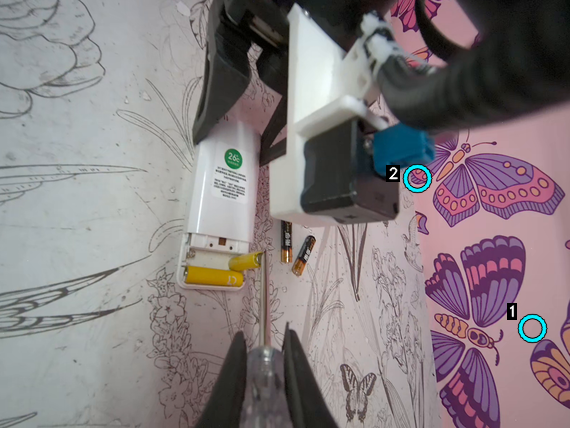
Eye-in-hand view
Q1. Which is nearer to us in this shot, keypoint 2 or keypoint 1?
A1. keypoint 1

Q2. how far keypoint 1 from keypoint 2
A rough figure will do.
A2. 0.32 m

